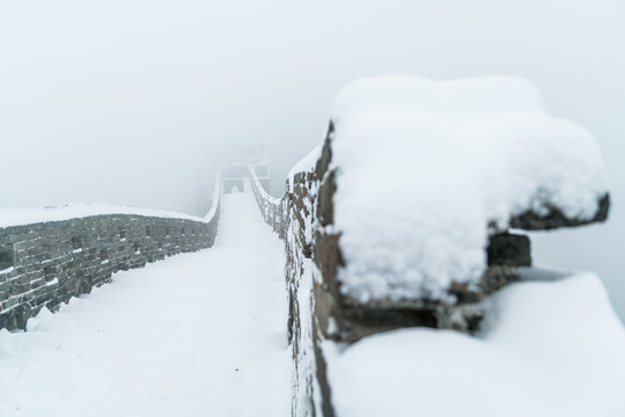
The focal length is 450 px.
Comparing how far the dark stone block at (509, 250) and the snow cap on wall at (447, 176) are from the camera, the farther is the dark stone block.
From where the picture was taken, the surface at (342, 220) is about 0.955 m away.
The surface at (443, 137) has a depth from the camera of 1.047 m.
The surface at (344, 317) has a depth from the camera of 1.046 m.
The surface at (489, 203) appears at a camera distance of 0.969 m.
Taking depth into account, the snow cap on wall at (447, 176) and the surface at (443, 137) are 0.127 m apart.
